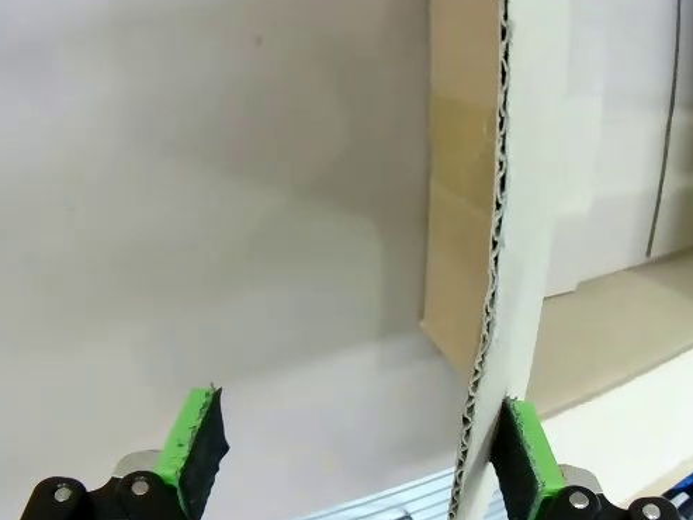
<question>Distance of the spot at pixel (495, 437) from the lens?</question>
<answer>15.1 cm</answer>
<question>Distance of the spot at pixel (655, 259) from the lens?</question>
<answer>38.7 cm</answer>
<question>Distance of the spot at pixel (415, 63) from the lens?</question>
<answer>25.4 cm</answer>
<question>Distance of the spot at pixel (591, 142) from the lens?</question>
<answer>31.1 cm</answer>
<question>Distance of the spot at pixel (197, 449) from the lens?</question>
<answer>12.4 cm</answer>
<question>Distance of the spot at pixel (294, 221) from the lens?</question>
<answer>26.6 cm</answer>
